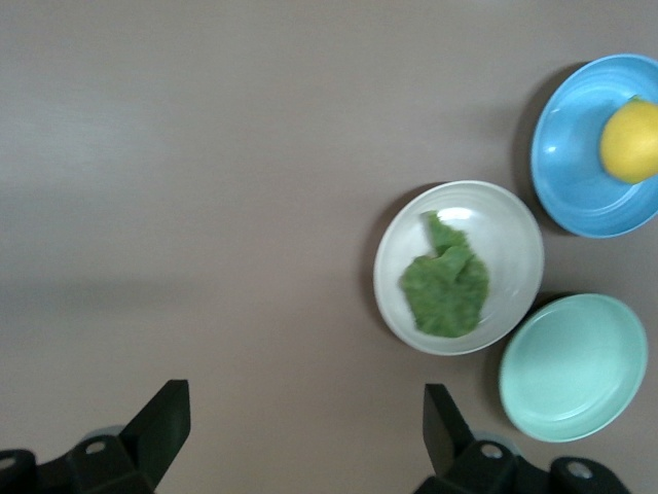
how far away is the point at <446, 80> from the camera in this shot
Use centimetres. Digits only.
42.2
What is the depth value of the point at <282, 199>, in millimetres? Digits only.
419
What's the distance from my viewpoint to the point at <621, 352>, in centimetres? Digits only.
51.0
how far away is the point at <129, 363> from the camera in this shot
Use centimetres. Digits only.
42.6
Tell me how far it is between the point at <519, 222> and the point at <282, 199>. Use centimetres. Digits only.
26.5
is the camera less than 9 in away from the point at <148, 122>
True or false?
False.
